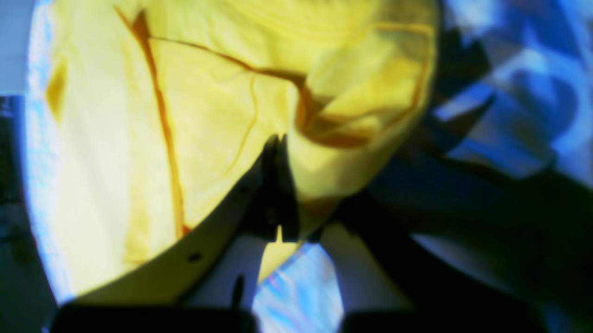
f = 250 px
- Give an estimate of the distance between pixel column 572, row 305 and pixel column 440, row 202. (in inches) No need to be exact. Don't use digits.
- Two inches
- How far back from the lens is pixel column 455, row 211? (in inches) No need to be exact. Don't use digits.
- Three inches
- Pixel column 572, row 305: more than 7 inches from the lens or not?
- No
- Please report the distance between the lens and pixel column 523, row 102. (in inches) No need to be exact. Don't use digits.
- Three inches
